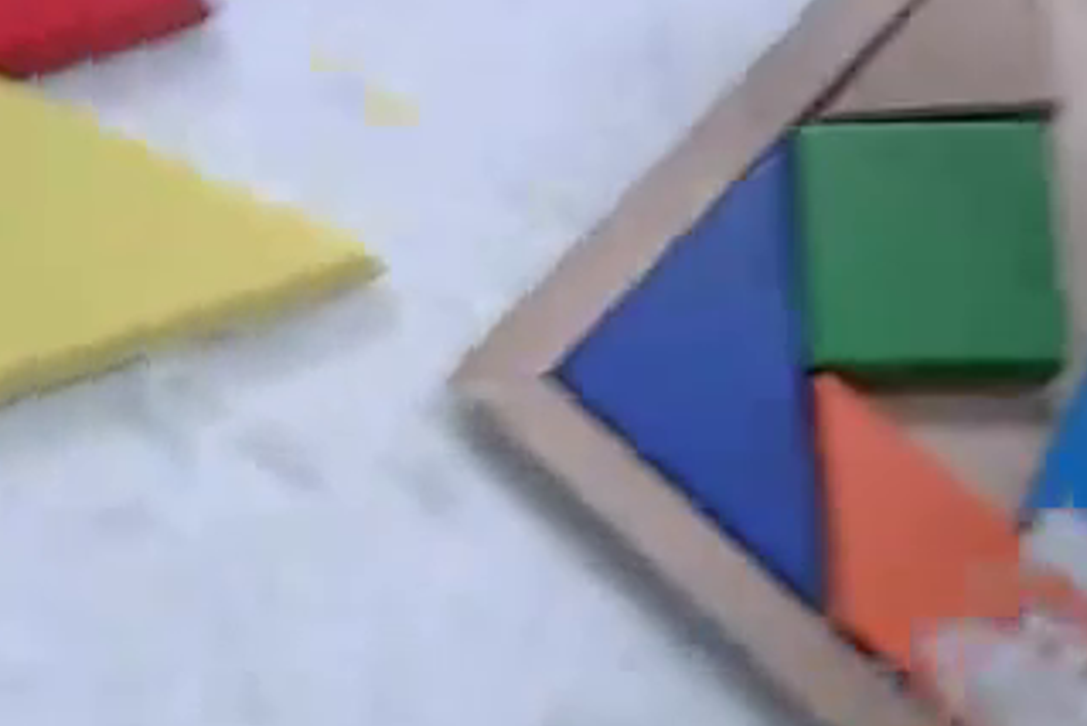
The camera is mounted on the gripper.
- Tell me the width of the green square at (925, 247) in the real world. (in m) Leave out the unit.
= 0.031
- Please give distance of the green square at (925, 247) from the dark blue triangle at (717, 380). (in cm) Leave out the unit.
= 3.0
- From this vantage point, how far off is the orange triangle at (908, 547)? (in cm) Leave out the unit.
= 18.5
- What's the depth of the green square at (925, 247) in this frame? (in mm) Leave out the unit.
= 189
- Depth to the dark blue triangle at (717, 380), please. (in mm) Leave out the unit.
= 190
